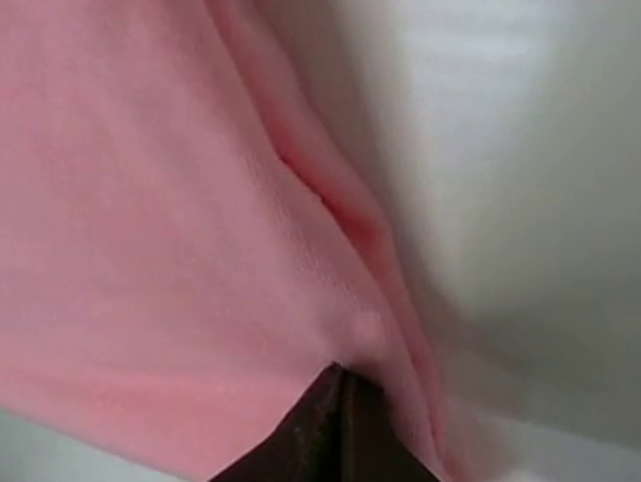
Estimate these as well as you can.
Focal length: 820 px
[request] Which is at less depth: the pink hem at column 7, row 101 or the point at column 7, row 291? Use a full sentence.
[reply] Of the pink hem at column 7, row 101 and the point at column 7, row 291, the lower depth value goes to the pink hem at column 7, row 101.
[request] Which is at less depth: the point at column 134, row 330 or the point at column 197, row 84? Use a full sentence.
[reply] Of the point at column 134, row 330 and the point at column 197, row 84, the lower depth value goes to the point at column 197, row 84.
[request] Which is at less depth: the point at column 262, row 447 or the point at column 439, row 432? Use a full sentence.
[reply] Of the point at column 262, row 447 and the point at column 439, row 432, the lower depth value goes to the point at column 262, row 447.
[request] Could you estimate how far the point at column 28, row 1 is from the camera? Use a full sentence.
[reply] The camera is separated from the point at column 28, row 1 by 5.1 inches.
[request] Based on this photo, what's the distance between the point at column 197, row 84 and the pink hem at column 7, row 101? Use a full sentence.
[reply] The Euclidean distance from the point at column 197, row 84 to the pink hem at column 7, row 101 measures 1.9 inches.
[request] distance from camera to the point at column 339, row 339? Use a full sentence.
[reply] Along the camera's viewing axis, the point at column 339, row 339 is 5.3 inches out.
